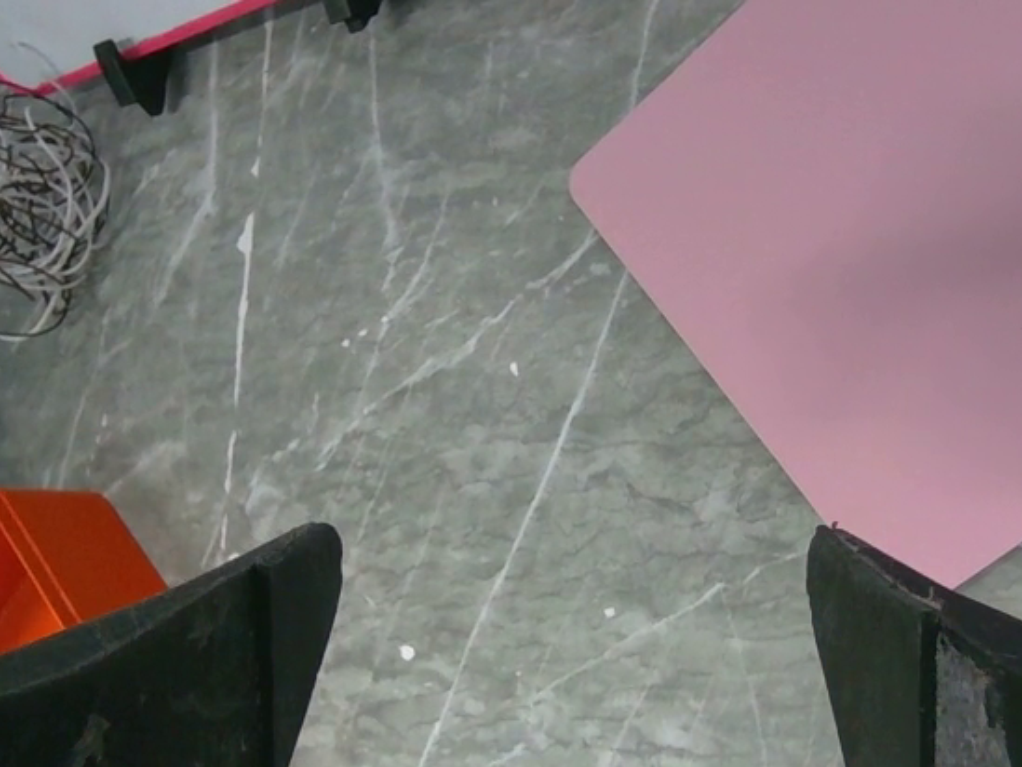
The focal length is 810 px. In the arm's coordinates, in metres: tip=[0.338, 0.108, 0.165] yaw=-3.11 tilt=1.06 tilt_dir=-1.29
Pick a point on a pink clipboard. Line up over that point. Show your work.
Pink clipboard: pixel (985, 224)
Spot straight below the gripper: (765, 547)
Offset right in the image ~ 0.078 m
Offset up in the image ~ 0.107 m
Image right, in the arm's axes = (cos(yaw), sin(yaw)) = (cos(-3.11), sin(-3.11)) = (-1.000, -0.032)
Image up, in the arm's axes = (-sin(yaw), cos(yaw)) = (0.032, -1.000)
Move = offset right * image right + offset up * image up = 0.078 * (-1.000, -0.032) + 0.107 * (0.032, -1.000) = (-0.075, -0.109) m
Goal = tip + move = (0.338, 0.108) + (-0.075, -0.109) = (0.263, -0.001) m
Distance to move = sqrt((-0.075)**2 + (-0.109)**2) = 0.132 m
Lined up to begin with (within 0.02 m)? 0.132 >= 0.02, so no
